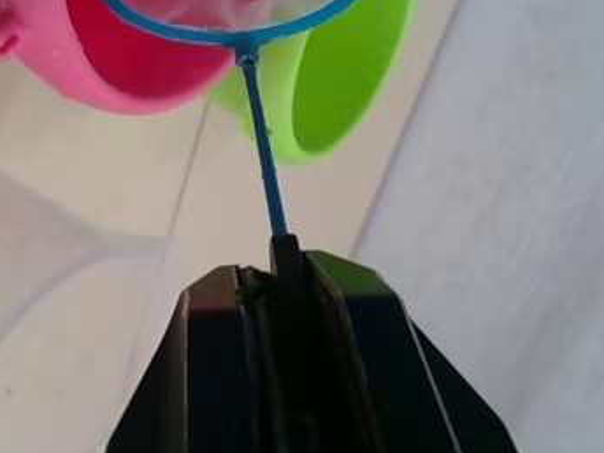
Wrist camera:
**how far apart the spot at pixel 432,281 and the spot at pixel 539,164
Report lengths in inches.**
6.7 in

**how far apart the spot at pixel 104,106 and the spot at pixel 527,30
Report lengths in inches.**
22.6 in

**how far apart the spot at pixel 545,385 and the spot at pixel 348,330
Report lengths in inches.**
29.7 in

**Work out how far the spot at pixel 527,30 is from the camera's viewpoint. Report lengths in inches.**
26.7 in

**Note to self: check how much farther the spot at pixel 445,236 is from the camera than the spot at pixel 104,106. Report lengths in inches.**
22.9 in

